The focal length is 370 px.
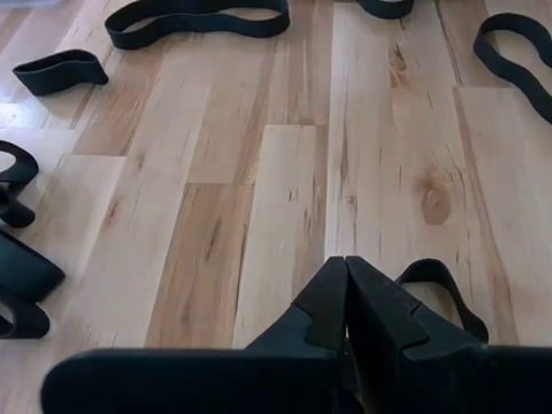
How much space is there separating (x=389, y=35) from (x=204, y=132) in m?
0.170

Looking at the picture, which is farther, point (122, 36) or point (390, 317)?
point (122, 36)

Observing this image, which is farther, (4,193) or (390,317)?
(4,193)

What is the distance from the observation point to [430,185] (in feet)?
0.722

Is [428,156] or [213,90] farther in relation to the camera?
[213,90]

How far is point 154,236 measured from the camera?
222mm

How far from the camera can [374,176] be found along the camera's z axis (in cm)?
22.7

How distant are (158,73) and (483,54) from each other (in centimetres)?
24.8

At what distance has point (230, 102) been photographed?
0.271 metres

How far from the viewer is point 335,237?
0.687ft

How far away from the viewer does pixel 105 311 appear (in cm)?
20.2

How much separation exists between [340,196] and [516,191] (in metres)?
0.107

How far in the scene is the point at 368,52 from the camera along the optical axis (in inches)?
11.25

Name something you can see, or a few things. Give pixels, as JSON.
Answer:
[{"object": "small black band", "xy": [441, 291]}]

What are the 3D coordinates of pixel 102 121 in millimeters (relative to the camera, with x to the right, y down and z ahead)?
(-120, -60, 273)

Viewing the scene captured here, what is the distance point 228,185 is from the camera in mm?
235

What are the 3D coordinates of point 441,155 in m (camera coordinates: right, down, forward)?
(0.106, -0.033, 0.230)

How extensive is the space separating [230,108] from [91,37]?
0.150 metres
